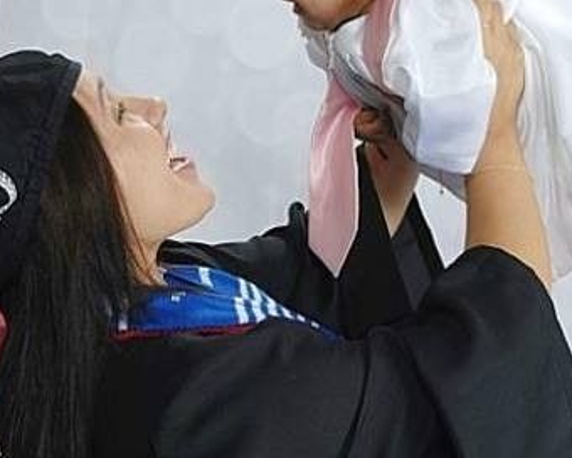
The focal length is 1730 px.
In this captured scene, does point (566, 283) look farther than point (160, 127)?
Yes

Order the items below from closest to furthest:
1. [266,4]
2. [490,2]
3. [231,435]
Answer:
[231,435], [490,2], [266,4]

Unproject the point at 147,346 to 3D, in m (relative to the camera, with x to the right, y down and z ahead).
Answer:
(-0.09, 0.08, 1.16)

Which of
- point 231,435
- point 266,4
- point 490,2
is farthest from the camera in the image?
point 266,4

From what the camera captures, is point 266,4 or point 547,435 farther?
point 266,4

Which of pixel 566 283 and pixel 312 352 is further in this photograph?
pixel 566 283

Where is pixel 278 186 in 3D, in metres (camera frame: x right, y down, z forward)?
(-0.01, -0.05, 1.85)

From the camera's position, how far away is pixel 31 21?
1.77 meters

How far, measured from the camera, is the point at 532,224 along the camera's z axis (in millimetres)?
1220

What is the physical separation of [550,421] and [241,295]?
0.25 meters

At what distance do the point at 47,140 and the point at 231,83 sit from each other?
0.68 m

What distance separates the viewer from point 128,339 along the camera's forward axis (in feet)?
3.88

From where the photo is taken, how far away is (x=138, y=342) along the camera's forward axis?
117 cm

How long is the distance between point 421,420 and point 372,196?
348mm

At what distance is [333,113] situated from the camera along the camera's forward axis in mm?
1394

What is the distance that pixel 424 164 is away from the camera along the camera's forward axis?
1.31 metres

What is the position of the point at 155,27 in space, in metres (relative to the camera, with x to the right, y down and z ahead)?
(-0.14, -0.21, 1.79)

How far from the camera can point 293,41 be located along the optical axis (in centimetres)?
184

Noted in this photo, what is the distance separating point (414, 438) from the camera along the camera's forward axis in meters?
1.13

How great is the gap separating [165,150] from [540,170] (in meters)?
0.30

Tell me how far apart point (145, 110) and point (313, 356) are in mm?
268

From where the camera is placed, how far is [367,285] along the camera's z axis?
1408mm

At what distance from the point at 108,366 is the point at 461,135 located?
0.31 meters
